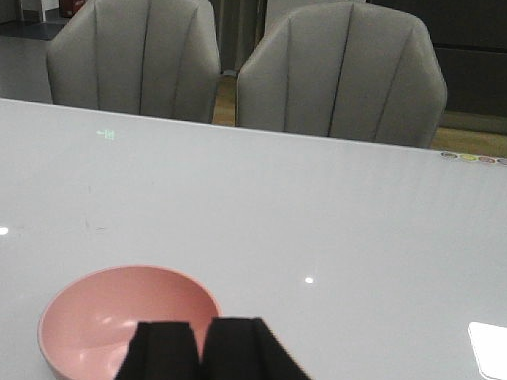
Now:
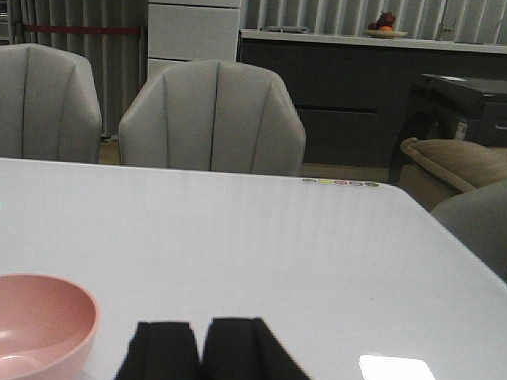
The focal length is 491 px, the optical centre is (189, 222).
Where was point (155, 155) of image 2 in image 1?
[272, 111]
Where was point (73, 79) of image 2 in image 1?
[194, 24]
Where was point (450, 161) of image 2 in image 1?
out of view
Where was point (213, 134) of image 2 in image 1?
[338, 87]
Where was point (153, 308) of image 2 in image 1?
[268, 304]
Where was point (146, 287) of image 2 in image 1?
[262, 278]
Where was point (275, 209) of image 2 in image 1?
[405, 192]
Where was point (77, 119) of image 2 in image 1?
[195, 68]
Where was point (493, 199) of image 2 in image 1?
out of view
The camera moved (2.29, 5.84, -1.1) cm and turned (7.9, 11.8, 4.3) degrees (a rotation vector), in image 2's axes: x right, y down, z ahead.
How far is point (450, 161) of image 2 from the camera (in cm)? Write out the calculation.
Same point in image 1: out of view, so can't triangulate
Estimated depth ≈ 129.1 cm
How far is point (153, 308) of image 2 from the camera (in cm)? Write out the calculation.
Same point in image 1: (268, 304)
Lens distortion: small
With the camera's turn undone = (268, 304) rotated by (-7.9, -11.8, -4.3) degrees = (176, 372)
Shift in y = 372 - 308 = 64 px
Pixels from centre = 372 - 222 = 150 px
Depth = (focal length × move down - pixels from centre × move ahead) / shift = (491 × 5.84 - 150 × (-1.1)) / 64 = (2867.44 - (-165)) / 64 = 3032.44 / 64 = 47.4 cm
